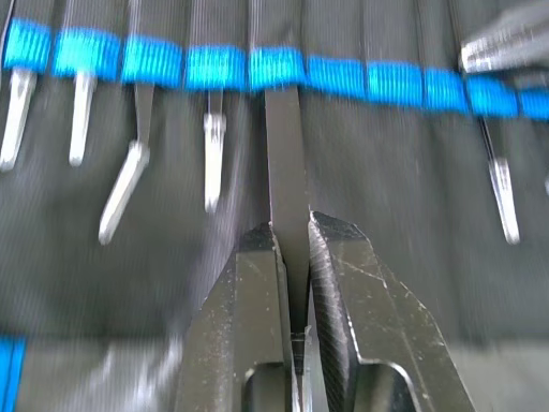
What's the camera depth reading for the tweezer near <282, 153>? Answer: Around 0.098 m.
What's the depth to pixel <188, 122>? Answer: Around 0.120 m.
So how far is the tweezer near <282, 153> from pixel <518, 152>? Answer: Around 0.100 m.
